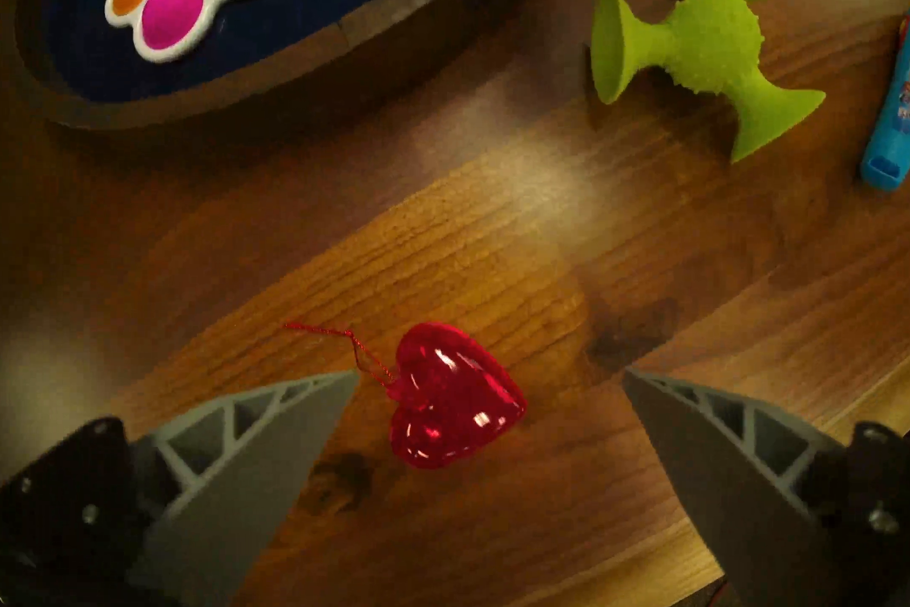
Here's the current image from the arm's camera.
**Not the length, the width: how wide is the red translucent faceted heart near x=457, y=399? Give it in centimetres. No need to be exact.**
Something like 6 cm.

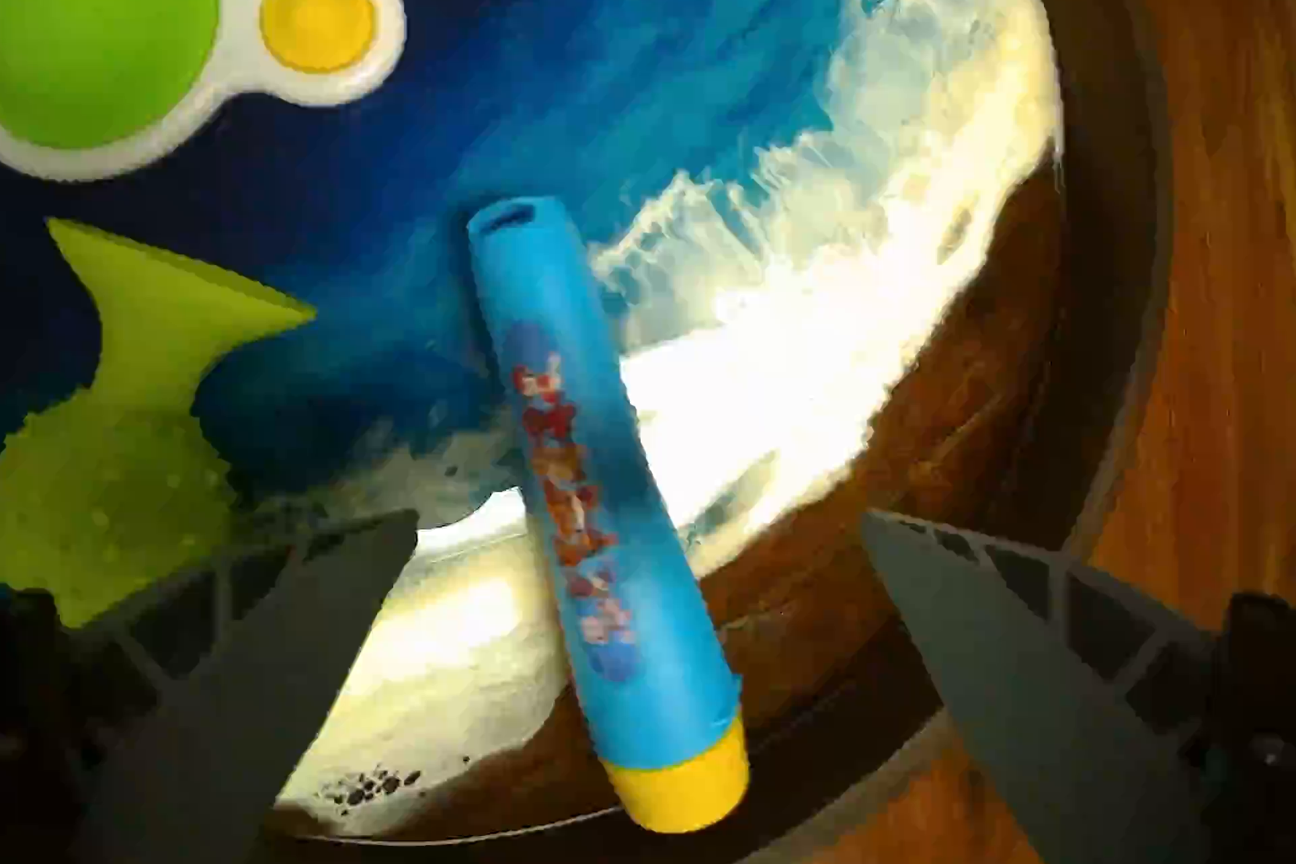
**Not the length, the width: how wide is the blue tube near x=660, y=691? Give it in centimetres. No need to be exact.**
Something like 3 cm.

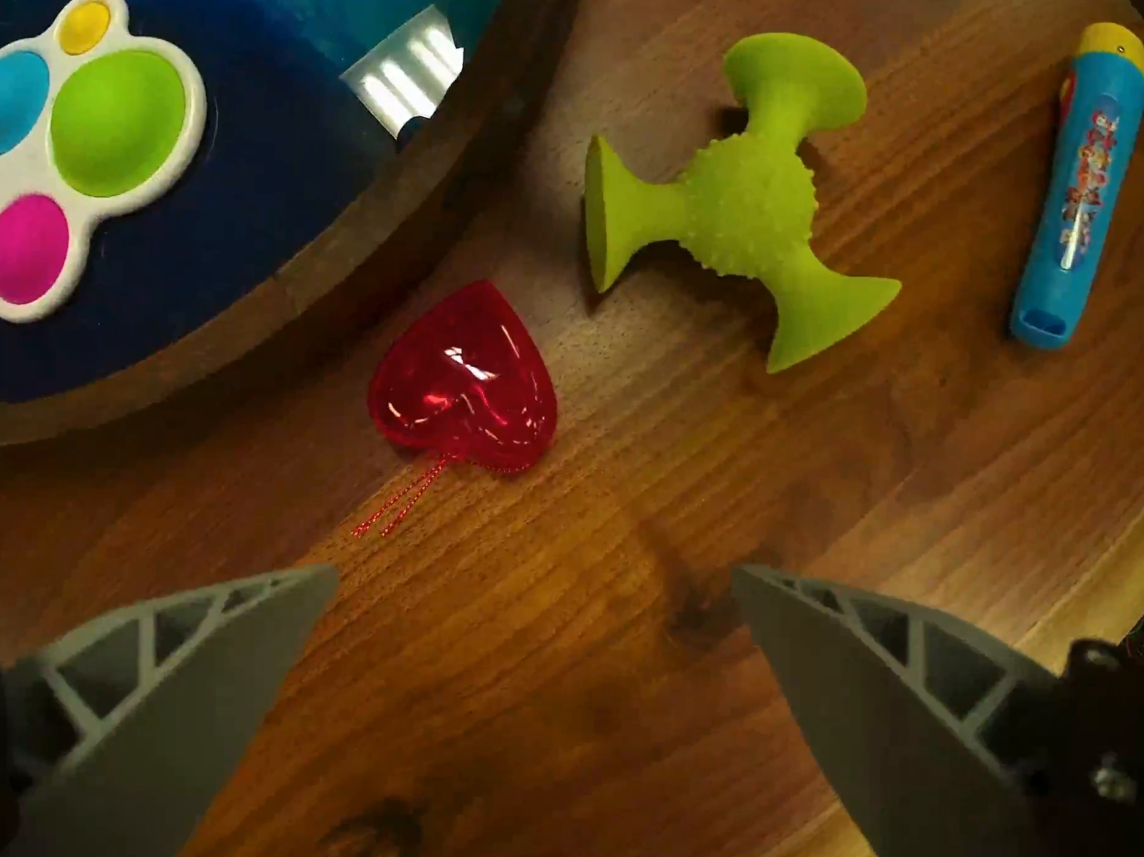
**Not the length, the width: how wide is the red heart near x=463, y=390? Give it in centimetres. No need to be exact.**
Something like 5 cm.

